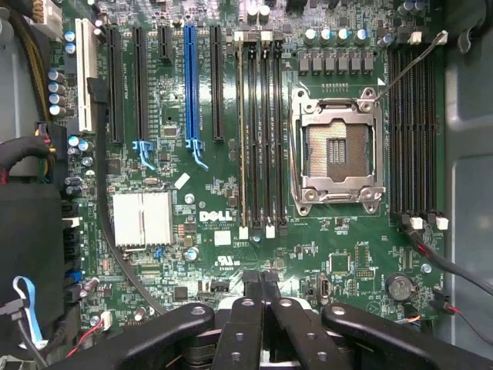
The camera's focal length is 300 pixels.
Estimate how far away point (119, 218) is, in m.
0.239
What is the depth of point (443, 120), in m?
0.250
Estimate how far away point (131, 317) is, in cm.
25.0
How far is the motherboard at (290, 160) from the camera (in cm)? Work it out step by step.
Real span ≈ 30.7 cm
Edges: (70, 163), (443, 158)
Span in pixels = √((443 - 70)² + (163 - 158)²) = 373 px
Depth = focal length × real span / span in pixels = 300 × 30.7 / 373 = 24.7 cm
